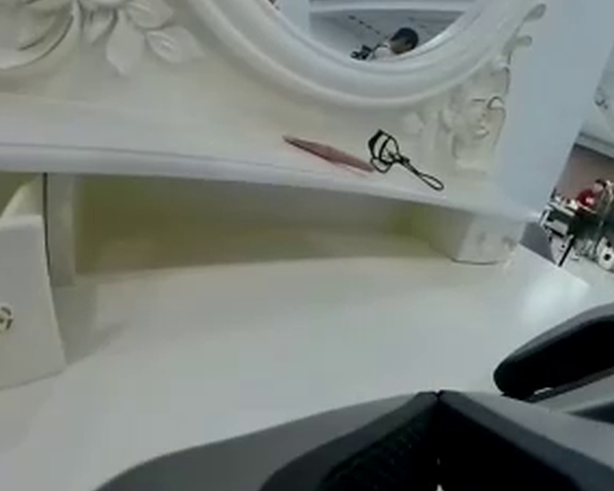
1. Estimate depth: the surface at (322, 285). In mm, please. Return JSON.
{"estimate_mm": 281}
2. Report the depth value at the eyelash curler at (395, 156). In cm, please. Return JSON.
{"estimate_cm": 34.0}
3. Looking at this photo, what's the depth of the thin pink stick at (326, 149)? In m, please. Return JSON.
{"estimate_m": 0.283}
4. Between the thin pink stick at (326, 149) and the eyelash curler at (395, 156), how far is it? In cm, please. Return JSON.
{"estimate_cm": 9.7}
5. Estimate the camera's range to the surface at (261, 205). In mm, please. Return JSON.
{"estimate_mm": 333}
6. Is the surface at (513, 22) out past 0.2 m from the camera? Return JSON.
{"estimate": true}
